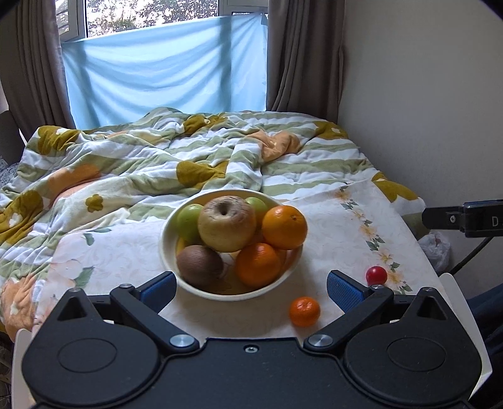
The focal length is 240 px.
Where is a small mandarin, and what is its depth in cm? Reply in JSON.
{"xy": [304, 311], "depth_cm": 24.2}
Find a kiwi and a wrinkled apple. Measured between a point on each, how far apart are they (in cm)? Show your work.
Kiwi: pixel (200, 264), depth ≈ 26.4 cm
Wrinkled apple: pixel (226, 223), depth ≈ 25.9 cm
Gap in the image plane ≈ 5.7 cm
Depth gap = 26.4 - 25.9 = 0.5 cm
Total distance = sqrt(gap in the image plane^2 + depth gap^2) = sqrt(5.7^2 + 0.5^2) = 5.7 cm
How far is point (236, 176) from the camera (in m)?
0.65
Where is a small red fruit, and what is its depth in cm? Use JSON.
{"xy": [376, 274], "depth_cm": 28.1}
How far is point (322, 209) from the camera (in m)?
0.41
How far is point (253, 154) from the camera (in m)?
0.78
